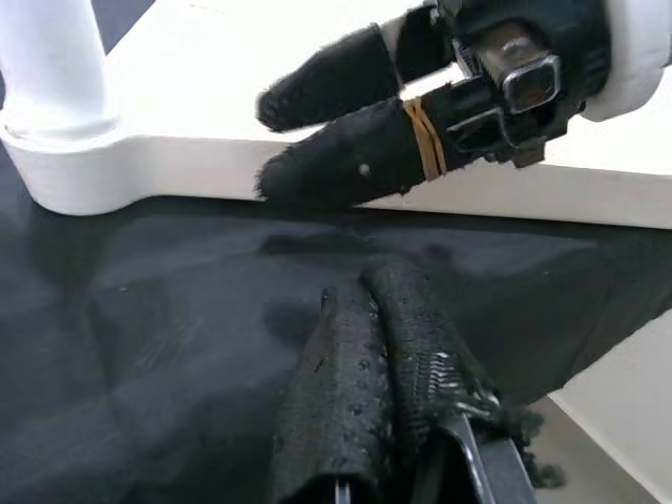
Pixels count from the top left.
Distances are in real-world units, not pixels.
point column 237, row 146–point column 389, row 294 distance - 0.117 meters
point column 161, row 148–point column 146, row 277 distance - 0.052 meters
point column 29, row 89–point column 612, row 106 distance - 0.189 meters
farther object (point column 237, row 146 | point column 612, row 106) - Point column 237, row 146
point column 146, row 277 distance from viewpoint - 0.158 meters
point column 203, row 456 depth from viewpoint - 0.124 meters
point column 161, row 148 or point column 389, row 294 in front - Point column 389, row 294
